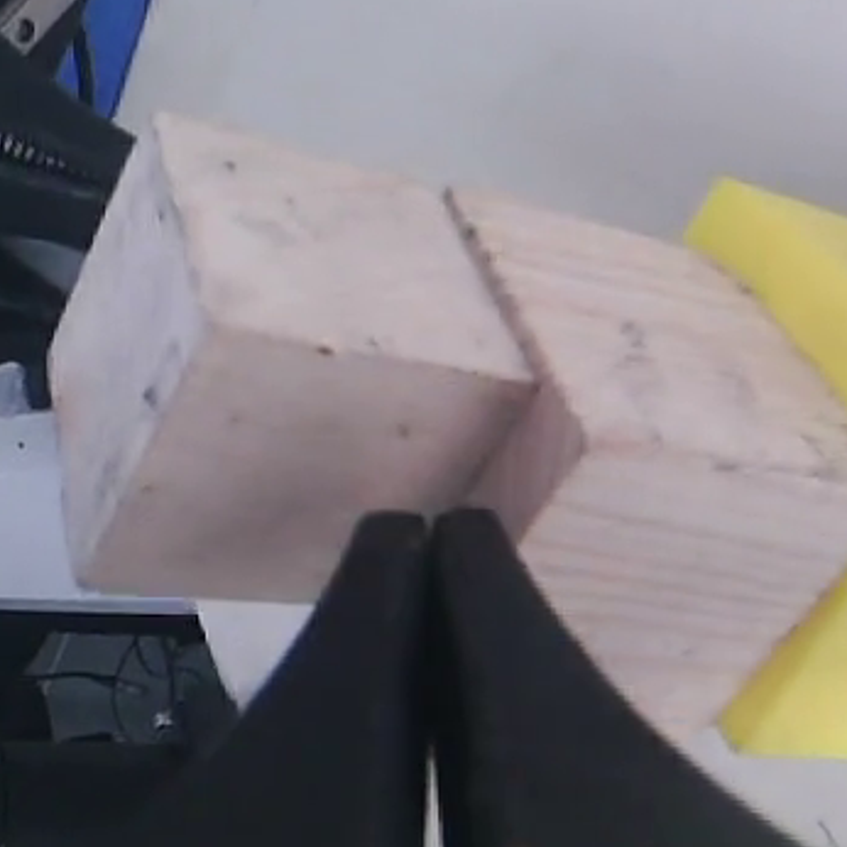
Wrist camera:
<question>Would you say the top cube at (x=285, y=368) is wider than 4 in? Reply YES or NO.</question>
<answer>NO</answer>
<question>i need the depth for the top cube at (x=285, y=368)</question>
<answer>around 0.122 m</answer>
